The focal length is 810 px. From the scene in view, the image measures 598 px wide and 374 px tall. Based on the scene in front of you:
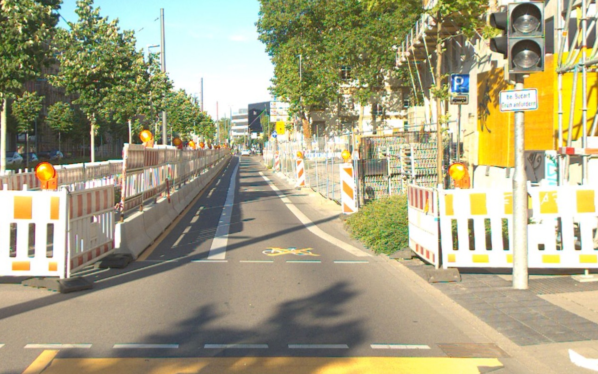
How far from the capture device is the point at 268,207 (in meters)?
23.0

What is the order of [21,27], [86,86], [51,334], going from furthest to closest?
[86,86] → [21,27] → [51,334]

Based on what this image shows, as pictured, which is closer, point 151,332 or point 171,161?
point 151,332

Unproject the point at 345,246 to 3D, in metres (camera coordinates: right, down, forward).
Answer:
(0.78, 0.94, 13.63)

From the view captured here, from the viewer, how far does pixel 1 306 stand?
8189 mm

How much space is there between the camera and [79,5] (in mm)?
25320

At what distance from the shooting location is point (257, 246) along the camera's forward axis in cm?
1347

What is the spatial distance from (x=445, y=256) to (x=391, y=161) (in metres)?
10.7

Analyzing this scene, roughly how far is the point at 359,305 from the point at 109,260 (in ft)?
13.1

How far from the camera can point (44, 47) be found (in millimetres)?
15708

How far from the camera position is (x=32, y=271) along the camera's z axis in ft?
29.6

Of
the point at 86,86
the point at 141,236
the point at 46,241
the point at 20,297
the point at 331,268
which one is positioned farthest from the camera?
the point at 86,86

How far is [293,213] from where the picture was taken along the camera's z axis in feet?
67.9

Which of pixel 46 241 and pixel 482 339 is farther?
pixel 46 241

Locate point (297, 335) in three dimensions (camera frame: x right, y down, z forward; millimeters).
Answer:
(-13, 1233, 7105)

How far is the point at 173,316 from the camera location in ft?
25.1

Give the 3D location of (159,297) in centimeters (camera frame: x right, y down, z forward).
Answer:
(-150, 113, 867)

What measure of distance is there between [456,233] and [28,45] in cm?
856

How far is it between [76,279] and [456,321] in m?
4.22

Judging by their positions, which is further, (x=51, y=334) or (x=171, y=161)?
(x=171, y=161)

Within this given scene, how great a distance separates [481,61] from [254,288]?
3088cm

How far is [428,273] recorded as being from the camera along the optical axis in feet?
33.4

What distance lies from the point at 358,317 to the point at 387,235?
515 centimetres
